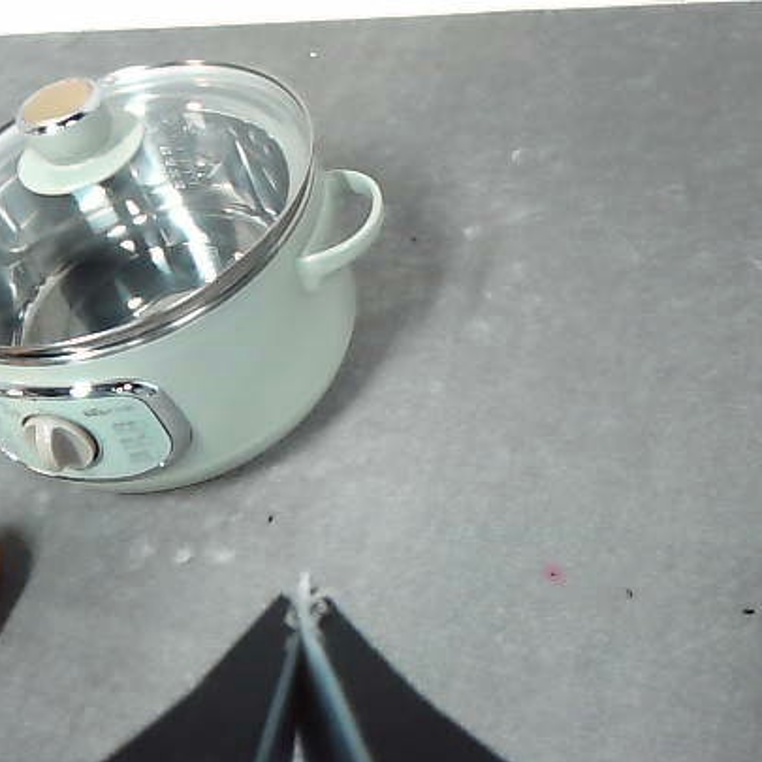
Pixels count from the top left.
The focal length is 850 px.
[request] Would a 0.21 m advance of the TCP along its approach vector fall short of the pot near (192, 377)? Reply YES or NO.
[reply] YES.
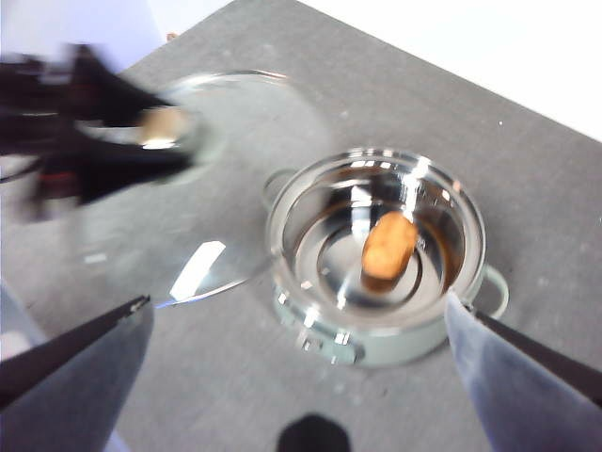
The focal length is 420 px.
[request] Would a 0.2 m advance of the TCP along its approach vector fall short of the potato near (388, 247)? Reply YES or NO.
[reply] YES.
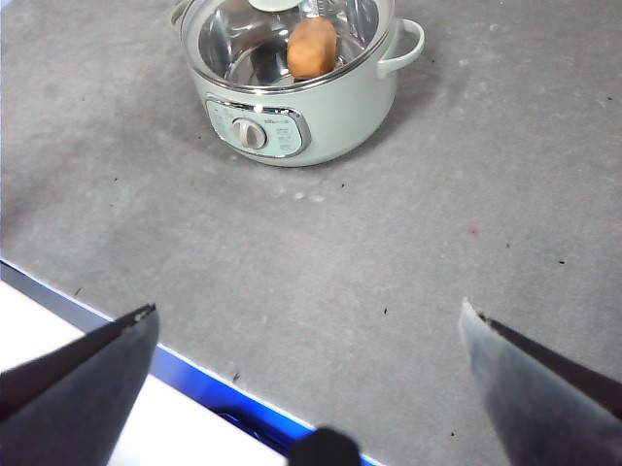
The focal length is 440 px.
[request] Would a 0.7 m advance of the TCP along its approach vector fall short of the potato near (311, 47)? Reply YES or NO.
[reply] NO.
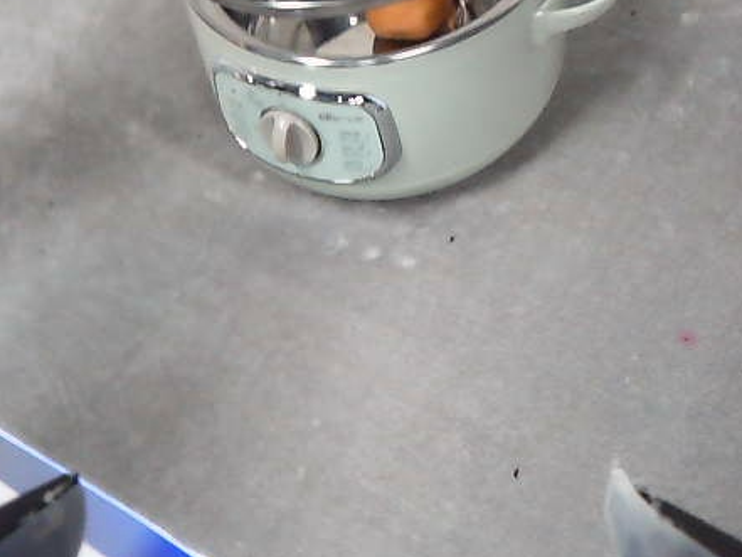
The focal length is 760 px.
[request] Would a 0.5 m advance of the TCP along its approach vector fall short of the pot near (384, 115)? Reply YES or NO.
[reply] NO.
